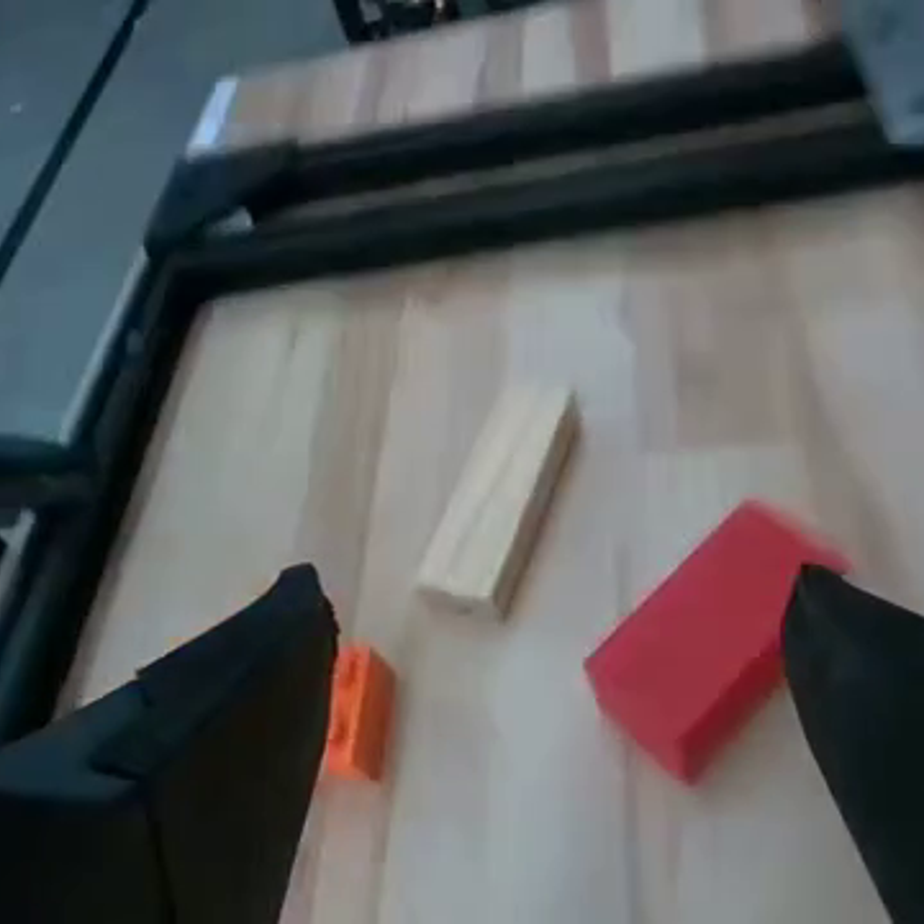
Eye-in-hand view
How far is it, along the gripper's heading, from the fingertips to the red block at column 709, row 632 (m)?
The forward offset of the red block at column 709, row 632 from the gripper's fingertips along the approach axis is 0.071 m.
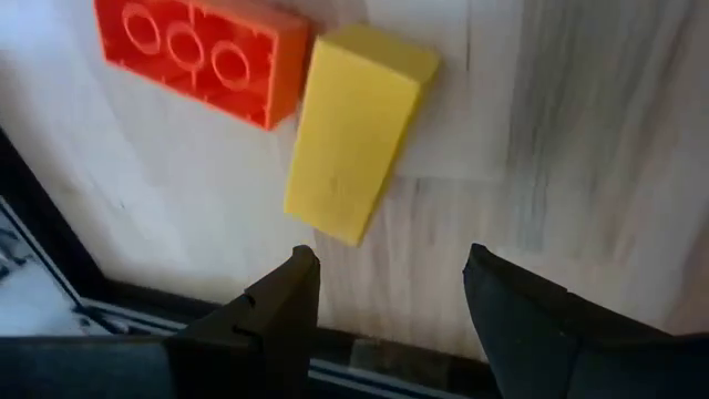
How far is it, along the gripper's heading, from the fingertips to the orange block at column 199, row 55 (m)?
The forward offset of the orange block at column 199, row 55 from the gripper's fingertips along the approach axis is 0.024 m.
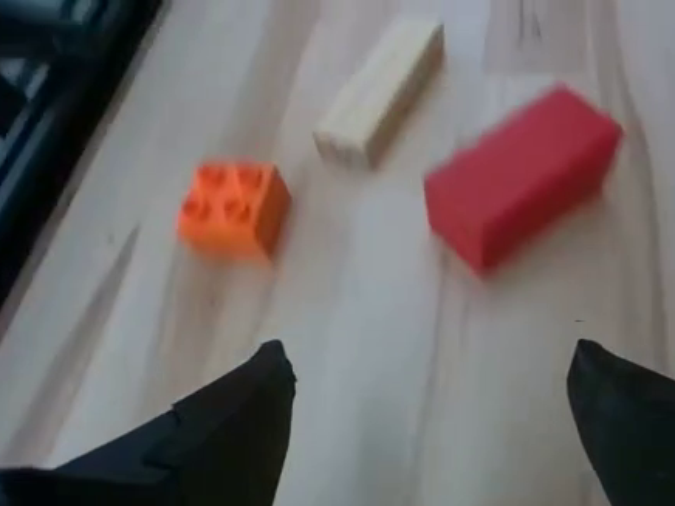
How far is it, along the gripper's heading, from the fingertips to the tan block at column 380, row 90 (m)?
The forward offset of the tan block at column 380, row 90 from the gripper's fingertips along the approach axis is 0.124 m.
